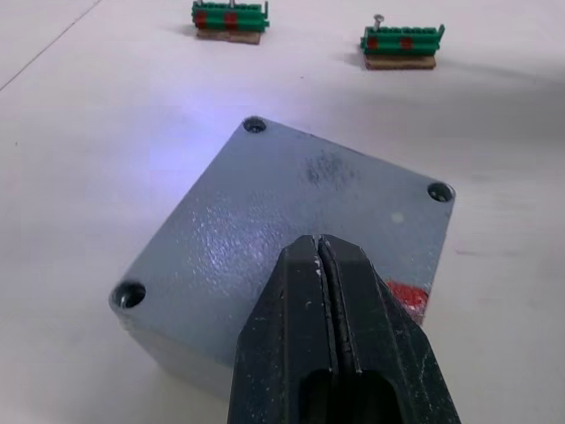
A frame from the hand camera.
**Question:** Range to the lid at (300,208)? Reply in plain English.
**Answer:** The depth at the lid at (300,208) is 114 mm.

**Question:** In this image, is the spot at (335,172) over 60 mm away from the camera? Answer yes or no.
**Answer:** Yes

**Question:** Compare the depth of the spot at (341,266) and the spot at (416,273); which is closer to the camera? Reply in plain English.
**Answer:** Of the spot at (416,273) and the spot at (341,266), the one nearer the lens is the spot at (341,266).

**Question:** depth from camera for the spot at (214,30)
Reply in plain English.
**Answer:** The distance between the lens and the spot at (214,30) is 263 mm.

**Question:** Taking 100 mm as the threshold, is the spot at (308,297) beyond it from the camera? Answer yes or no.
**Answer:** No

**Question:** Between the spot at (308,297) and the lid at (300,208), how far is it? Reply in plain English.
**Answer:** The distance of the lid at (300,208) from the spot at (308,297) is about 47 mm.

